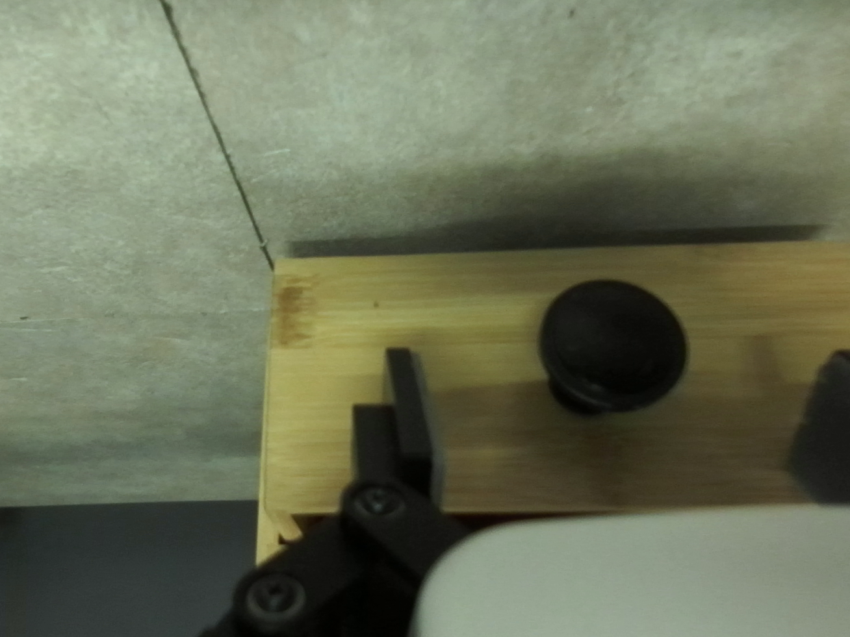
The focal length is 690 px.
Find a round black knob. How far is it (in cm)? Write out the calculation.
Position in the image: (613, 344)
Endpoints: (540, 351), (685, 339)
Size in pixels = sqrt((685 - 540)^2 + (351 - 339)^2) = 145 px
Physical size ≈ 3.2 cm
Depth = focal length * physical size / size in pixels = 690 * 3.2 / 145 = 15.2 cm
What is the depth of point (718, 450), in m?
0.164
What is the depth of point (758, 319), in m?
0.175
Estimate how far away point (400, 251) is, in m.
0.204
